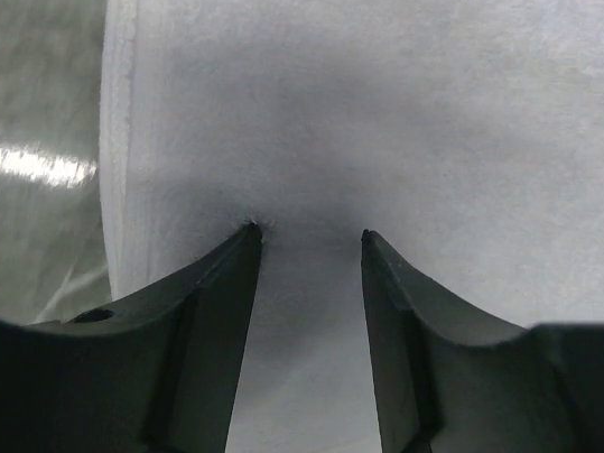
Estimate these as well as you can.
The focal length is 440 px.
Prompt: left/right distance from the fingertips to the white towel at pixel [451, 83]
Use a full sentence.
Response: Measured sideways from the fingers, the position of the white towel at pixel [451, 83] is 51 millimeters right.

Prompt: Measured only along the gripper's pointing direction, how far away from the fingertips is the white towel at pixel [451, 83]? Use a full sentence.
Response: The axial distance from the jaws to the white towel at pixel [451, 83] is 47 millimeters.

